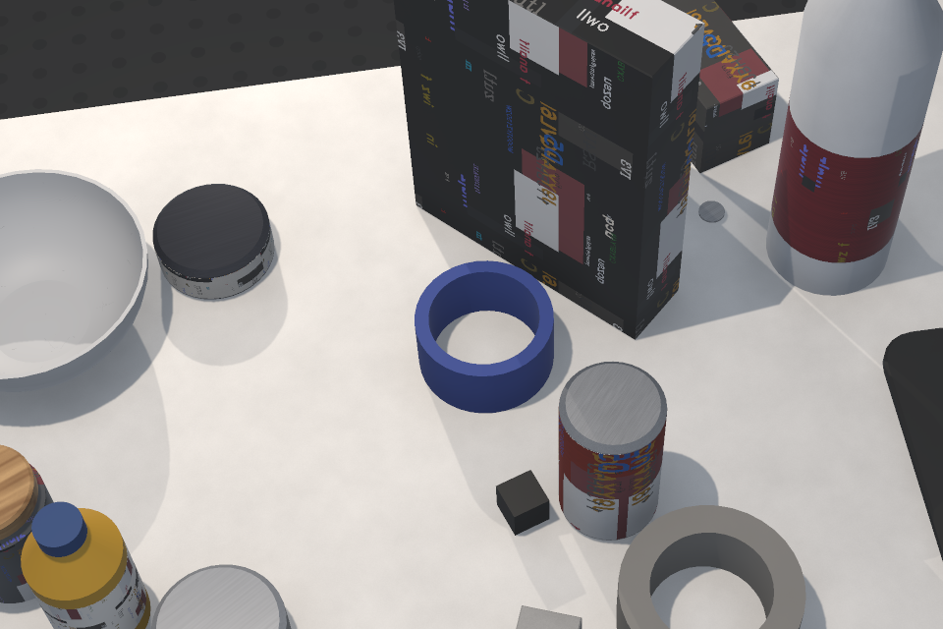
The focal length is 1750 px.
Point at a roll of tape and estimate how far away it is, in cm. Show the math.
Location: (480, 296)
Endpoints: (484, 260), (484, 413)
Size in pixels = 413 − 260 = 153 px
Real size ≈ 10.6 cm
Depth = focal length × real size ÷ size in pixels = 1750 × 10.6 ÷ 153 = 121.2 cm
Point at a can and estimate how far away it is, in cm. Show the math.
Location: (611, 449)
Endpoints: (559, 451), (662, 451)
Size in pixels = 662 − 559 = 103 px
Real size ≈ 6.3 cm
Depth = focal length × real size ÷ size in pixels = 1750 × 6.3 ÷ 103 = 107.0 cm
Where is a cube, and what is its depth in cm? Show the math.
Location: (523, 502)
Endpoints: (511, 478), (534, 525)
Size in pixels = √((534 − 511)² + (525 − 478)²) = 52 px
Real size ≈ 3.4 cm
Depth = focal length × real size ÷ size in pixels = 1750 × 3.4 ÷ 52 = 114.4 cm
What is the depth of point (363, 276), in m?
1.275
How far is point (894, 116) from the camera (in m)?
1.090
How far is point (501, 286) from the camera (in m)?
1.225
